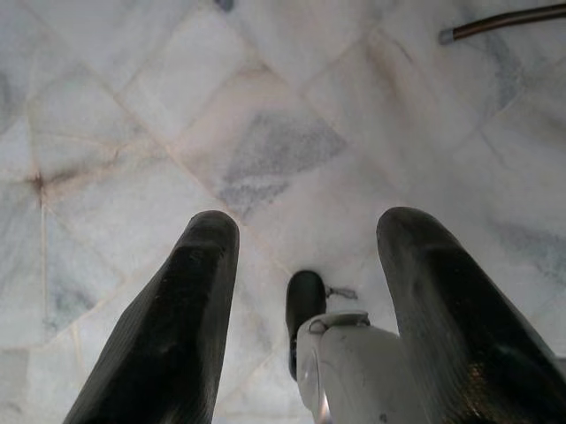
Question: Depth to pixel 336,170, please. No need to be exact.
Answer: 64 centimetres

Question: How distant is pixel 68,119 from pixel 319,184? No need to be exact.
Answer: 48 centimetres

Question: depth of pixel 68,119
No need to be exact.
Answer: 65 centimetres

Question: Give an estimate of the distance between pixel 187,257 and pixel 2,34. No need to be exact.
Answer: 86 centimetres

